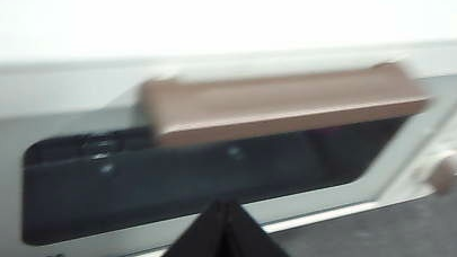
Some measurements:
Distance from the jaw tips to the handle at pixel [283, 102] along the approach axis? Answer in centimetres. Around 9.1 cm
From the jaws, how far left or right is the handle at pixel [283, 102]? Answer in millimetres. Right: 23 mm
